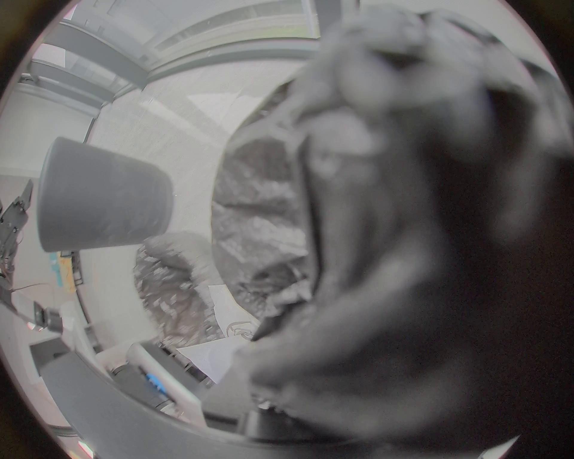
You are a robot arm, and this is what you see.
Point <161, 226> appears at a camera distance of 401mm.
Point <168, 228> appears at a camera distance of 421mm.
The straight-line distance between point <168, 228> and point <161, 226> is 23mm.
